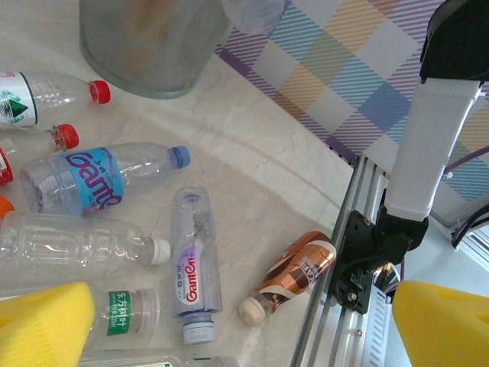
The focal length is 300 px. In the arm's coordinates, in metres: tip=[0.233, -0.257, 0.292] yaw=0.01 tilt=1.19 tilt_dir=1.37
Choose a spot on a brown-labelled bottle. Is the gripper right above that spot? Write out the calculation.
Brown-labelled bottle: at (294, 271)
Spot straight below the gripper: below the picture
Gap right in the picture ≈ 0.188 m
Gap up in the picture ≈ 0.126 m
Picture right, in the arm's axes = (cos(yaw), sin(yaw)) = (cos(0.01), sin(0.01)) = (1.000, 0.010)
Picture up, in the arm's axes = (-sin(yaw), cos(yaw)) = (-0.010, 1.000)
Move = gap right × picture right + gap up × picture up = 0.188 × (1.000, 0.010) + 0.126 × (-0.010, 1.000) = (0.187, 0.128) m
New position = tip + move = (0.233, -0.257) + (0.187, 0.128) = (0.420, -0.129) m
Length of the move = √(0.187² + 0.128²) = 0.227 m
Lined up (within 0.02 m)? 0.227 ≥ 0.02, so no
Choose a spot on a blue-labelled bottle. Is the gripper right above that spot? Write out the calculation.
Blue-labelled bottle: at (84, 180)
Spot straight below the gripper: below the picture
Gap right in the picture ≈ -0.080 m
Gap up in the picture ≈ 0.167 m
Picture right, in the arm's axes = (cos(yaw), sin(yaw)) = (cos(0.01), sin(0.01)) = (1.000, 0.010)
Picture up, in the arm's axes = (-sin(yaw), cos(yaw)) = (-0.010, 1.000)
Move = gap right × picture right + gap up × picture up = -0.080 × (1.000, 0.010) + 0.167 × (-0.010, 1.000) = (-0.082, 0.166) m
New position = tip + move = (0.233, -0.257) + (-0.082, 0.166) = (0.151, -0.091) m
Length of the move = √((-0.082)² + 0.166²) = 0.185 m
Lined up (within 0.02 m)? 0.185 ≥ 0.02, so no
